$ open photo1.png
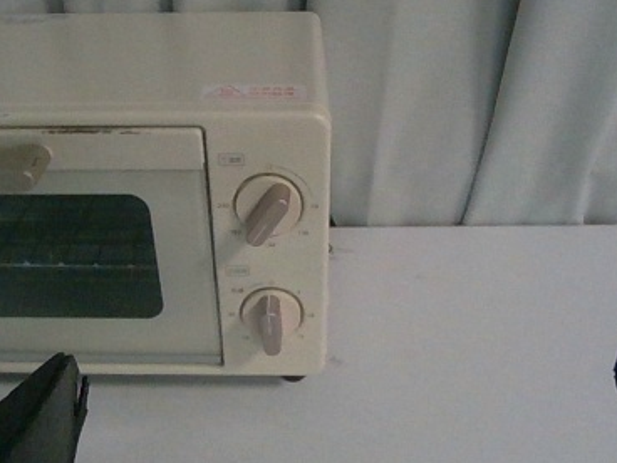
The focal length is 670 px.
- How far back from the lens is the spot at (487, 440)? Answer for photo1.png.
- ~0.428 metres
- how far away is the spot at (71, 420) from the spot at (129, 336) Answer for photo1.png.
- ~0.323 metres
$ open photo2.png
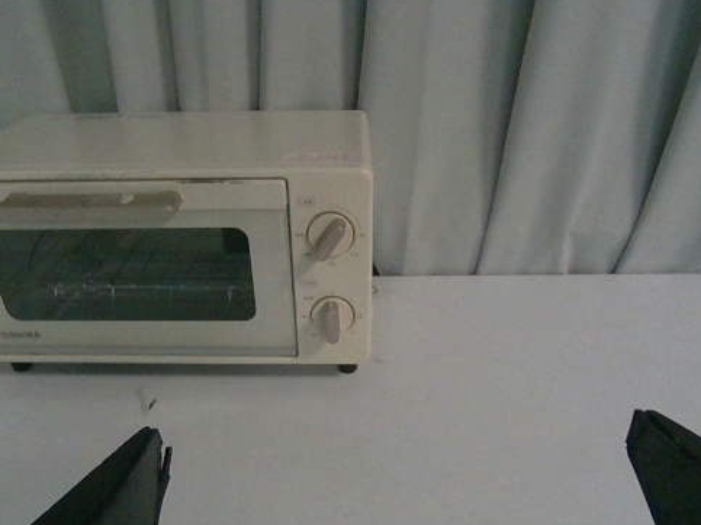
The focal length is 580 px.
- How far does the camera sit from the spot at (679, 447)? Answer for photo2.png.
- ~0.087 metres
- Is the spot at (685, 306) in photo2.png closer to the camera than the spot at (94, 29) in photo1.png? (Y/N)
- N
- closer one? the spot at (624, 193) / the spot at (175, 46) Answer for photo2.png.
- The spot at (175, 46)
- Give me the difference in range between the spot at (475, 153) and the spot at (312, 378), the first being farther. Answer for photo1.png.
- ~0.126 metres
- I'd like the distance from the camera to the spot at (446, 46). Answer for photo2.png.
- ~0.508 metres
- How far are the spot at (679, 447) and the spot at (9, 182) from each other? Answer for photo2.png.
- ~0.441 metres
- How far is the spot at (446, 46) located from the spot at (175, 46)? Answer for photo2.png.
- ~0.230 metres
